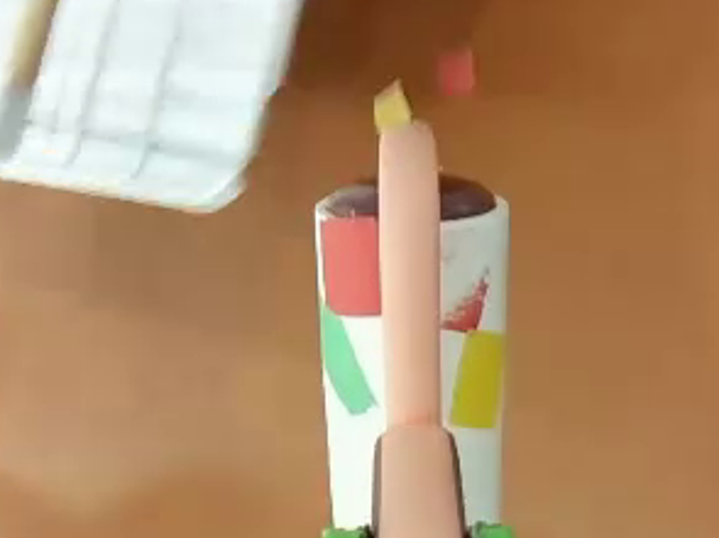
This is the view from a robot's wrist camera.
How far does the point at (419, 47) lie from the point of view of this shot? In metres, please.
about 0.516 meters

How far does the point at (394, 30) lie from the point of view of this shot? In metres, please.
about 0.527 meters

How far does the point at (492, 135) lie from the point of view of this shot? In metres, please.
about 0.488 meters

How far does the point at (324, 441) lie from the point of view of this shot? In metres, please.
about 0.549 meters

